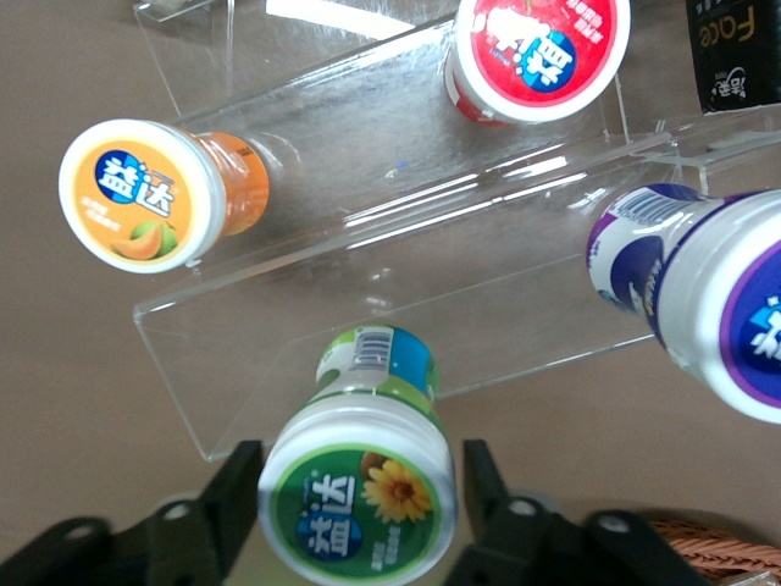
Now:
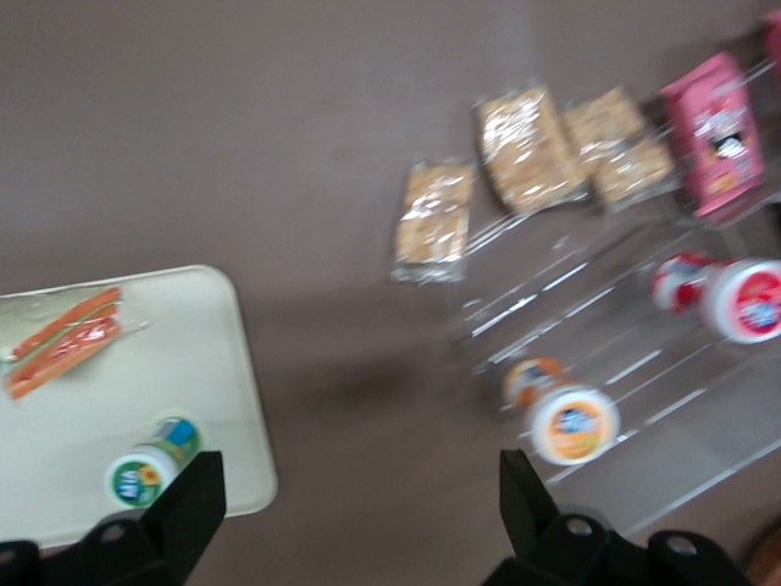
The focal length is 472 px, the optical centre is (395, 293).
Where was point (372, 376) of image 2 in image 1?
hidden
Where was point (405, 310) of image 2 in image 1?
[134, 69]
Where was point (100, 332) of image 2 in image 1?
out of view
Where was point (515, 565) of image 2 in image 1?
on the gripper
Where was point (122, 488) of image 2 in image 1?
out of view
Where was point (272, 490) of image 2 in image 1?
out of view
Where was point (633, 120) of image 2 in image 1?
out of view
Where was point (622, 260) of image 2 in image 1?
hidden
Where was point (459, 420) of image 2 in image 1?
hidden
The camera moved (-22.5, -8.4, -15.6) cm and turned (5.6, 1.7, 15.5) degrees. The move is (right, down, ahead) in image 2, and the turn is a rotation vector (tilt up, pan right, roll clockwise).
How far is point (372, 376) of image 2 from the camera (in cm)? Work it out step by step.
Same point in image 1: hidden, so can't triangulate
Estimated depth ≈ 48.4 cm
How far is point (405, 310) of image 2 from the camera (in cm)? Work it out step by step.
Same point in image 1: (134, 69)
Lens distortion: small
With the camera's turn undone = (134, 69) rotated by (-5.6, -1.7, -15.5) degrees = (81, 196)
Disparity in x = 81 - 405 = -324 px
Pixels from centre = 81 - 395 = -314 px
Depth = (focal length × move right - pixels from centre × move ahead) / disparity = (472 × (-22.5) - (-314) × (-15.6)) / (-324) = (-10620 - 4898.4) / (-324) = -15518.4 / (-324) = 47.9 cm
